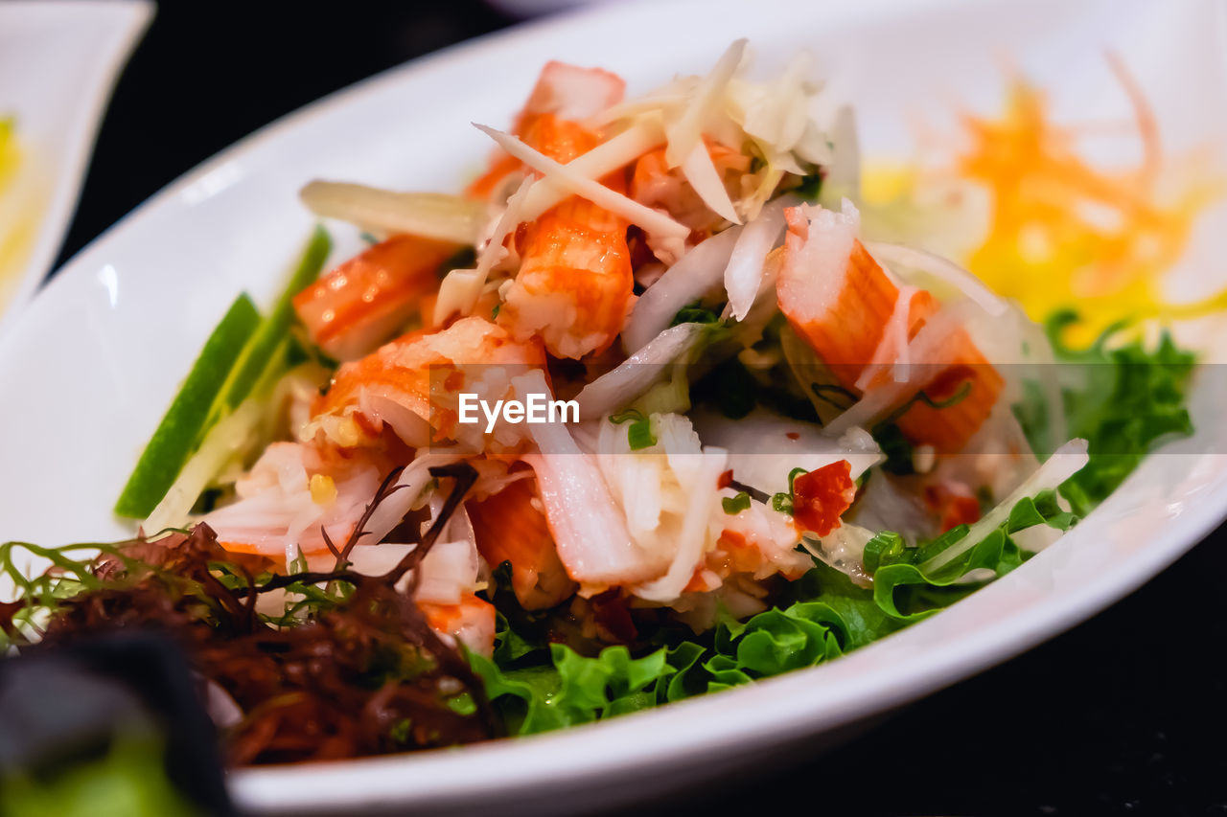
### Quick one: depth of the sliced onion at (x=594, y=192) (mm)?
187

